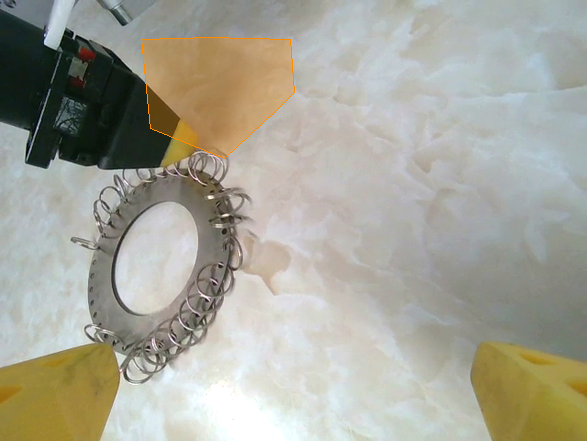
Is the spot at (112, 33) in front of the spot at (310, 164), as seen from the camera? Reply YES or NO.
NO
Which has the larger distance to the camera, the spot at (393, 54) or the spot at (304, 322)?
From the camera's viewpoint, the farther of the spot at (393, 54) and the spot at (304, 322) is the spot at (393, 54).
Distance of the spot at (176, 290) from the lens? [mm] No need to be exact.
From the viewpoint of this photo, the spot at (176, 290) is 247mm away.
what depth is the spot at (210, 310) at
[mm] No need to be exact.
The camera sees the spot at (210, 310) at a depth of 229mm.
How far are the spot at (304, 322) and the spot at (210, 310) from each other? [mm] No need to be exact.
The spot at (304, 322) and the spot at (210, 310) are 66mm apart.
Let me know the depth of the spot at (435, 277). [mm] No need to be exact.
From the lens, the spot at (435, 277) is about 177mm away.
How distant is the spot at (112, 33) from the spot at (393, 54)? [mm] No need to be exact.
A straight line from the spot at (393, 54) to the spot at (112, 33) would be 360mm long.
